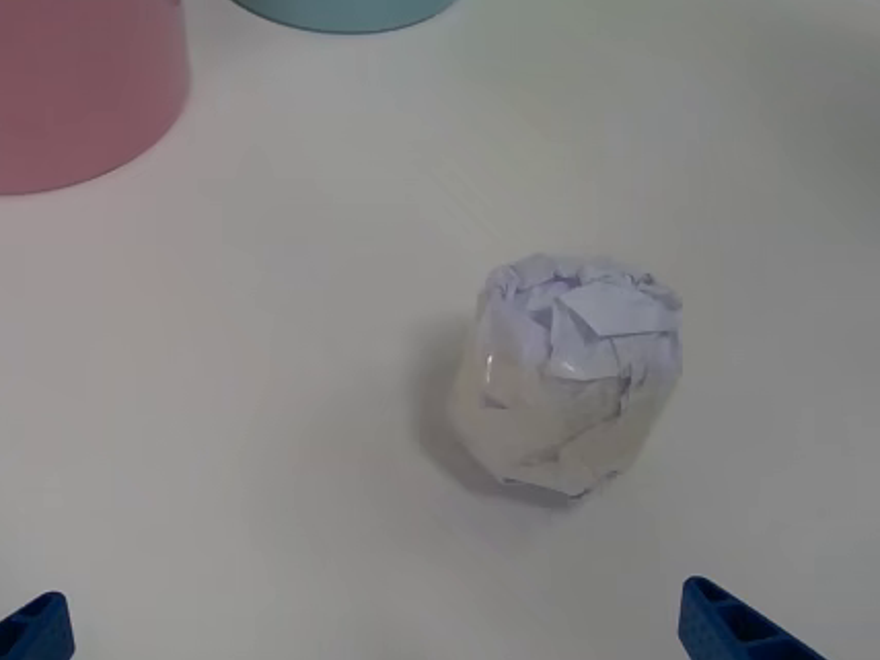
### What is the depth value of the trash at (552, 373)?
235mm.

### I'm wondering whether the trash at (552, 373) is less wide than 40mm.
No.

